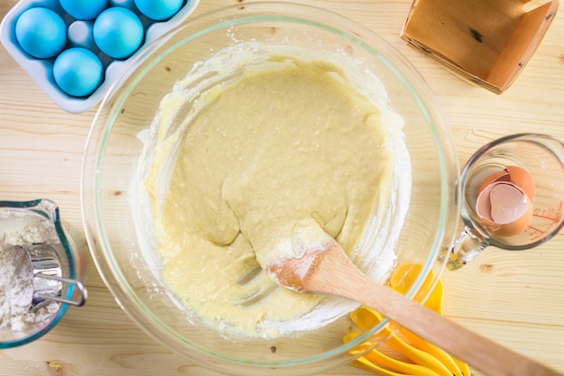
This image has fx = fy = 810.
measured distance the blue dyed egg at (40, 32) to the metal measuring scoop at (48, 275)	20 cm
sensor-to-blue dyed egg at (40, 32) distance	65 cm
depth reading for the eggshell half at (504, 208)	68 cm
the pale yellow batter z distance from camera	67 cm
